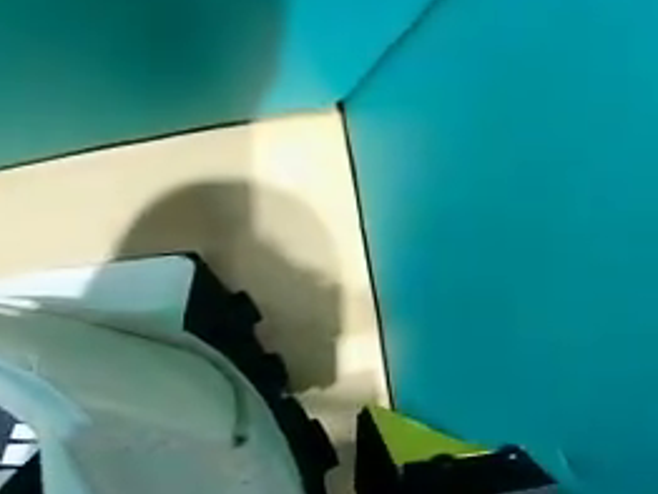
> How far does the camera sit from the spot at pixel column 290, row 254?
around 16 cm
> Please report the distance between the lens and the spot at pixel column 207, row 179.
around 15 cm
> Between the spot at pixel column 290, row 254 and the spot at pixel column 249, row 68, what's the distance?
around 6 cm
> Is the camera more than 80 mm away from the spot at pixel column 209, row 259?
yep
